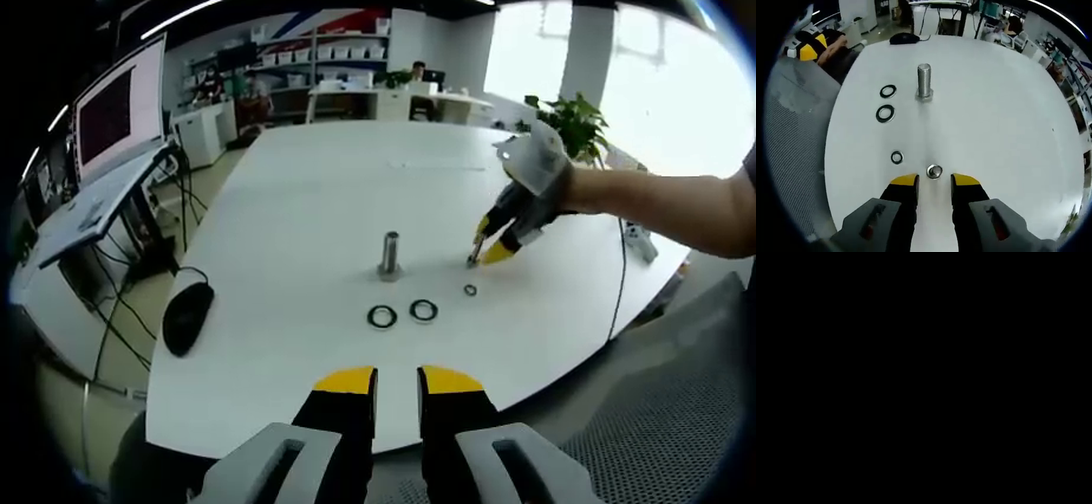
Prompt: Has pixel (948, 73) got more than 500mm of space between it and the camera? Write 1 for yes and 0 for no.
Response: 0

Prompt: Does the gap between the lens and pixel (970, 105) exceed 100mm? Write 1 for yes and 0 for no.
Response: 1

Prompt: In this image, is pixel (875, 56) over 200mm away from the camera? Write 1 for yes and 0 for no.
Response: 1

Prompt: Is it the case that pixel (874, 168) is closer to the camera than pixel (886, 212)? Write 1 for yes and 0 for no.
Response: 0

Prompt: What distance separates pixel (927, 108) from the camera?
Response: 189mm

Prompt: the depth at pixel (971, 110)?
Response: 192mm

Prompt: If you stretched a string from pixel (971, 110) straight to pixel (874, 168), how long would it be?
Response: 190mm

